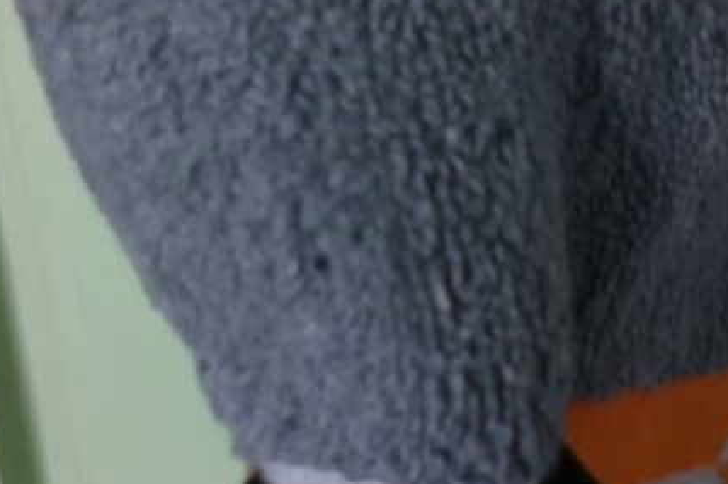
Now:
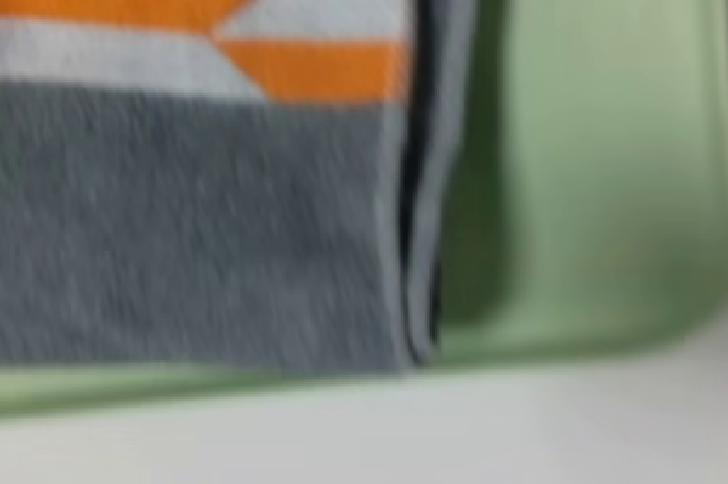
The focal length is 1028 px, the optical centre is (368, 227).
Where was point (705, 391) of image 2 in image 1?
out of view
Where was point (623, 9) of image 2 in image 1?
out of view
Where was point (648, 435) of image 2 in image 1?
out of view
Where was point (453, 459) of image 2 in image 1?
out of view
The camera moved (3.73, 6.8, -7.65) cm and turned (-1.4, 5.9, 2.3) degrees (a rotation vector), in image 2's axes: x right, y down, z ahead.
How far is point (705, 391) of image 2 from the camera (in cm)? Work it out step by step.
Match in image 1: out of view, so can't triangulate
Depth ≈ 28.9 cm
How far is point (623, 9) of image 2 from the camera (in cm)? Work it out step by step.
Match in image 1: out of view, so can't triangulate
Depth ≈ 28.0 cm
